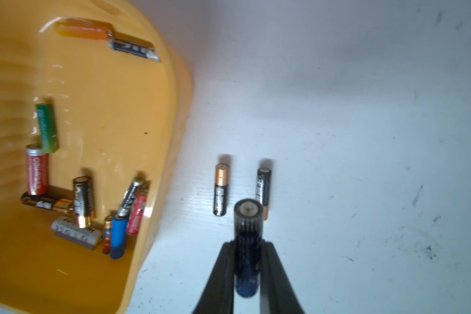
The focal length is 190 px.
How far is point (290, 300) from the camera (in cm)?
6.0
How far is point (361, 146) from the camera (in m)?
0.17
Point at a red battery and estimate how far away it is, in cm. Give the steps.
Location: (35, 156)
Edges: (36, 143), (38, 194)
Apparent size = sqrt((38 - 36)**2 + (194 - 143)**2) = 51 px
Real size ~ 4.9 cm
Distance = focal length * real size / apparent size = 190 * 4.9 / 51 = 18.3 cm
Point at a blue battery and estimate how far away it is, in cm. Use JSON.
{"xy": [118, 237], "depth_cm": 19.2}
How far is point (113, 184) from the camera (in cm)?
19.2
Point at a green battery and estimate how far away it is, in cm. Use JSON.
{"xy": [45, 109], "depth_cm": 17.2}
